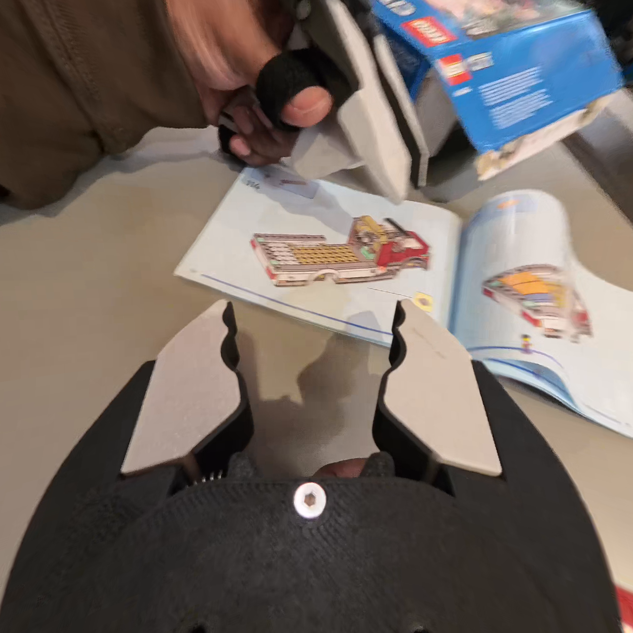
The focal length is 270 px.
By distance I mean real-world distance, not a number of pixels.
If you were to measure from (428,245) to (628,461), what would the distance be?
0.634ft

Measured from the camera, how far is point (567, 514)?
51mm

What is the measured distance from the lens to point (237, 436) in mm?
72

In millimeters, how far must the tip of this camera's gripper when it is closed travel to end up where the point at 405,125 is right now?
134

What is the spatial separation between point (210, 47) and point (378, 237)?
0.146 metres

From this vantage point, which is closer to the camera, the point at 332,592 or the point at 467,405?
the point at 332,592

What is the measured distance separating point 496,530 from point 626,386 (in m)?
0.240

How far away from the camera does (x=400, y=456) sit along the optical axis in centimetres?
7.0

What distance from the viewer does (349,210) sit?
0.706ft

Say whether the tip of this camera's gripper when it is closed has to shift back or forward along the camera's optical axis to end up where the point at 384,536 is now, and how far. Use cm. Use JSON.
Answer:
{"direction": "back", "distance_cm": 9.9}

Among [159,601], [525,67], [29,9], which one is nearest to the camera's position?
[159,601]

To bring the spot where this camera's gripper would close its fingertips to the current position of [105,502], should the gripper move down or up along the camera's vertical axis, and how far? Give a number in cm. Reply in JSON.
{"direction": "down", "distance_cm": 4.6}

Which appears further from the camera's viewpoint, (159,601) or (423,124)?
(423,124)

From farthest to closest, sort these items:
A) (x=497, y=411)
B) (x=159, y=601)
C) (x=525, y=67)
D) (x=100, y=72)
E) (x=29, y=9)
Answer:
(x=525, y=67) → (x=100, y=72) → (x=29, y=9) → (x=497, y=411) → (x=159, y=601)

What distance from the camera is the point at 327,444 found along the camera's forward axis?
0.500ft

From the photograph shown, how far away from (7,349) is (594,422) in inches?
14.41

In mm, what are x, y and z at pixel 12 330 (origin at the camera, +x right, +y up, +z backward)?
(-172, -8, -150)

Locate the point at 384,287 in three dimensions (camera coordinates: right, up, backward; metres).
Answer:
(0.047, 0.020, -0.182)

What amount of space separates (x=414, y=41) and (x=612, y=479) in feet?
1.039

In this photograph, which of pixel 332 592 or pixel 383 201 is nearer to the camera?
pixel 332 592

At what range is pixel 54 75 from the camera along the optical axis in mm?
136

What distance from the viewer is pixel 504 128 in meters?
0.193

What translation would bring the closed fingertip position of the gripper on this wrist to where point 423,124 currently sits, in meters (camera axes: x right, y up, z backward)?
(0.090, 0.151, -0.076)

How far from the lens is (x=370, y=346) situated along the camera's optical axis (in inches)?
7.04

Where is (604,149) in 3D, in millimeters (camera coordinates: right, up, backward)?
(339, 197, -312)

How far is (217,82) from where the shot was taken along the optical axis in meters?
0.153

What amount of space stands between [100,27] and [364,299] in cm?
19.7
